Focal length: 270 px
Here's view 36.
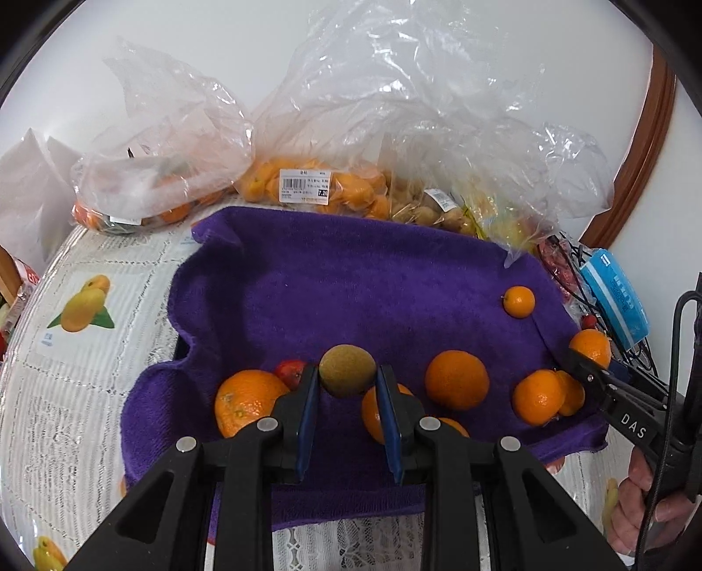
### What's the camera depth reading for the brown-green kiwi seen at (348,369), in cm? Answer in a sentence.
I'd say 11.1 cm.

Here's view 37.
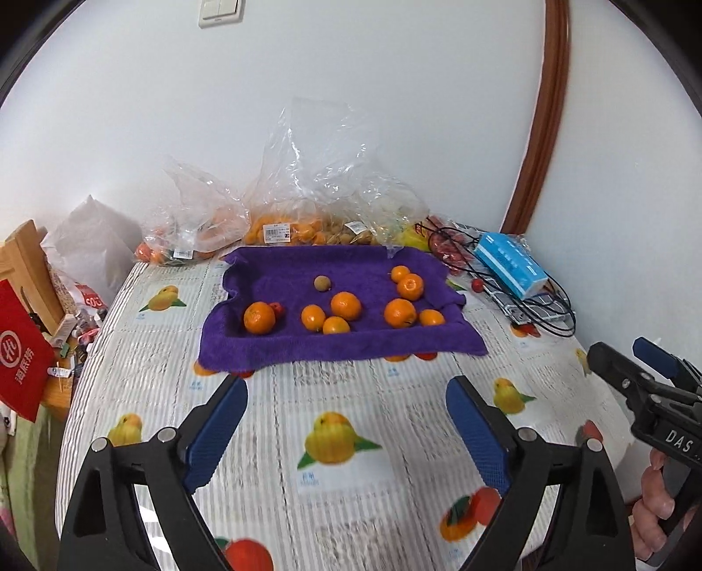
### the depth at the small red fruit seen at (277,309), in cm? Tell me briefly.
Approximately 35.8 cm.

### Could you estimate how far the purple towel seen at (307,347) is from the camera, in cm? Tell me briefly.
31.3 cm, roughly.

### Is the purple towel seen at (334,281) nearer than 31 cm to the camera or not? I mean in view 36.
yes

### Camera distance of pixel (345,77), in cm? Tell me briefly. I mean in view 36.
12.1 cm.

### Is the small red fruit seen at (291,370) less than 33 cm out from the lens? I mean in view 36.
yes

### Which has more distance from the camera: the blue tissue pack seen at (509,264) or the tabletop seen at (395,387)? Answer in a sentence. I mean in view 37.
The blue tissue pack is farther.

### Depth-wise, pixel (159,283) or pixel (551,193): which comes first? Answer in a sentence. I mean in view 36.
The closer one is pixel (551,193).

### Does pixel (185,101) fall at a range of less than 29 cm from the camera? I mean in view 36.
yes

